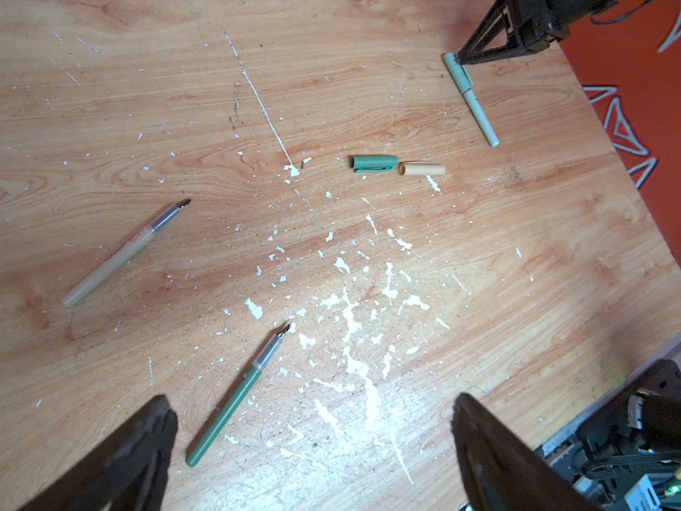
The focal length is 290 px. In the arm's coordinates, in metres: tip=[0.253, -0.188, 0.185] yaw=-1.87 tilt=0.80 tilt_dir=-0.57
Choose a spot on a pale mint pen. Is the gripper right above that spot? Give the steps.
Pale mint pen: at (480, 115)
Spot straight below the gripper: (257, 366)
Error right in the image ≈ 0.291 m
Error up in the image ≈ 0.297 m
Image right, in the arm's axes = (cos(yaw), sin(yaw)) = (cos(-1.87), sin(-1.87)) = (-0.295, -0.956)
Image up, in the arm's axes = (-sin(yaw), cos(yaw)) = (0.956, -0.295)
Move = error right × image right + error up × image up = 0.291 × (-0.295, -0.956) + 0.297 × (0.956, -0.295) = (0.198, -0.366) m
Target = tip + move = (0.253, -0.188) + (0.198, -0.366) = (0.451, -0.554) m
Distance to move = √(0.198² + (-0.366)²) = 0.416 m
Lined up (within 0.02 m)? 0.416 ≥ 0.02, so no
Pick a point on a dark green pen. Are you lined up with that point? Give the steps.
Dark green pen: at (235, 397)
Spot straight below the gripper: (257, 366)
Error right in the image ≈ -0.016 m
Error up in the image ≈ -0.022 m
Image right, in the arm's axes = (cos(yaw), sin(yaw)) = (cos(-1.87), sin(-1.87)) = (-0.295, -0.956)
Image up, in the arm's axes = (-sin(yaw), cos(yaw)) = (0.956, -0.295)
Move = error right × image right + error up × image up = -0.016 × (-0.295, -0.956) + (-0.022) × (0.956, -0.295) = (-0.016, 0.022) m
Target = tip + move = (0.253, -0.188) + (-0.016, 0.022) = (0.237, -0.166) m
Distance to move = √((-0.016)² + 0.022²) = 0.027 m
Lined up (within 0.02 m)? 0.027 ≥ 0.02, so no
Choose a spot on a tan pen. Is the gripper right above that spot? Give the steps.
Tan pen: at (124, 254)
Spot straight below the gripper: (257, 366)
Error right in the image ≈ -0.114 m
Error up in the image ≈ 0.084 m
Image right, in the arm's axes = (cos(yaw), sin(yaw)) = (cos(-1.87), sin(-1.87)) = (-0.295, -0.956)
Image up, in the arm's axes = (-sin(yaw), cos(yaw)) = (0.956, -0.295)
Move = error right × image right + error up × image up = -0.114 × (-0.295, -0.956) + 0.084 × (0.956, -0.295) = (0.114, 0.084) m
Target = tip + move = (0.253, -0.188) + (0.114, 0.084) = (0.367, -0.104) m
Distance to move = √(0.114² + 0.084²) = 0.142 m
Lined up (within 0.02 m)? 0.142 ≥ 0.02, so no
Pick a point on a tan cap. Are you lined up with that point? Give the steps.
Tan cap: at (422, 169)
Spot straight below the gripper: (257, 366)
Error right in the image ≈ 0.186 m
Error up in the image ≈ 0.202 m
Image right, in the arm's axes = (cos(yaw), sin(yaw)) = (cos(-1.87), sin(-1.87)) = (-0.295, -0.956)
Image up, in the arm's axes = (-sin(yaw), cos(yaw)) = (0.956, -0.295)
Move = error right × image right + error up × image up = 0.186 × (-0.295, -0.956) + 0.202 × (0.956, -0.295) = (0.138, -0.237) m
Target = tip + move = (0.253, -0.188) + (0.138, -0.237) = (0.391, -0.425) m
Distance to move = √(0.138² + (-0.237)²) = 0.274 m
Lined up (within 0.02 m)? 0.274 ≥ 0.02, so no
